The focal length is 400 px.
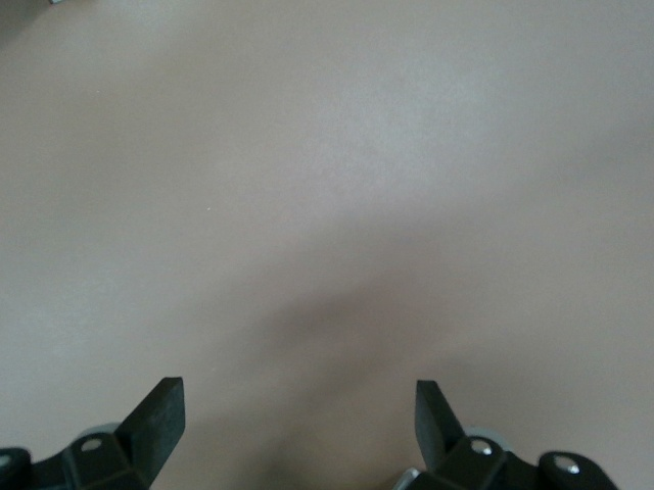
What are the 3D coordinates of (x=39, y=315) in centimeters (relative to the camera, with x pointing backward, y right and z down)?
(-41.6, -30.9, 7.4)

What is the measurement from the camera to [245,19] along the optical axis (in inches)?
14.12

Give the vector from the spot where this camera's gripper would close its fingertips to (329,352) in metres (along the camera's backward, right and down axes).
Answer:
(-0.230, 0.011, 0.046)

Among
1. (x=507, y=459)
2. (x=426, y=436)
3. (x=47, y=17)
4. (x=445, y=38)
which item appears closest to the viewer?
(x=507, y=459)

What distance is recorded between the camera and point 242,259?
15.32 inches

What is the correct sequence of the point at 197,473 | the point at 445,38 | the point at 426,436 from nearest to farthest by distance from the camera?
the point at 426,436, the point at 445,38, the point at 197,473

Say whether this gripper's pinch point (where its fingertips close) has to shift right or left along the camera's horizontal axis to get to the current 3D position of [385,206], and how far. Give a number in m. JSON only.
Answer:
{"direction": "right", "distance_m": 0.063}

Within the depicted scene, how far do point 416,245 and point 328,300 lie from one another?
0.327 feet

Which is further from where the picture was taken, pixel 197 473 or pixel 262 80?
pixel 197 473

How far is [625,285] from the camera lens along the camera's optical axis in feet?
1.19

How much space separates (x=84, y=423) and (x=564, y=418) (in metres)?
0.50

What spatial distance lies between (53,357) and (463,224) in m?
0.45

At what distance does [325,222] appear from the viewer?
37.7 cm

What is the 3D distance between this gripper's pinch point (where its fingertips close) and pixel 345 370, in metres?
0.24

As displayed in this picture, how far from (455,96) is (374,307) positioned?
20.8 cm

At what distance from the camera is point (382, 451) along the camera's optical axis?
0.40m

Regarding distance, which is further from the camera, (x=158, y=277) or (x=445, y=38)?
(x=158, y=277)

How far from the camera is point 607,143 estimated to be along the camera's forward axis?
0.35m

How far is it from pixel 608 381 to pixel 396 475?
227mm

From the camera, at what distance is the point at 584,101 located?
0.34 m

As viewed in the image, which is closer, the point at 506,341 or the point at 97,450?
the point at 97,450

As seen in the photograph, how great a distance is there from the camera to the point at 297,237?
381mm

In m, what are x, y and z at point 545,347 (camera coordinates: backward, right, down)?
(-0.375, 0.206, 0.097)

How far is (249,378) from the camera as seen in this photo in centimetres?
40.5

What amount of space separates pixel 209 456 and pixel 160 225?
0.828ft

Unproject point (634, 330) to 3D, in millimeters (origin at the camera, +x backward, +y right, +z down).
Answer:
(-366, 284, 78)

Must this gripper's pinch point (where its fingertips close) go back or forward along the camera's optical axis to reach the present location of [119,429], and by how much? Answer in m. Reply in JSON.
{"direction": "back", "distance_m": 0.050}
